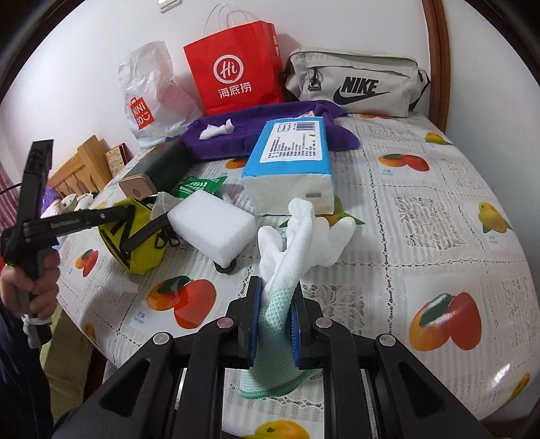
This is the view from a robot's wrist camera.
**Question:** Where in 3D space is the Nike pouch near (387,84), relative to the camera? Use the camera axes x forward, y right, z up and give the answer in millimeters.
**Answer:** (351, 268, 345)

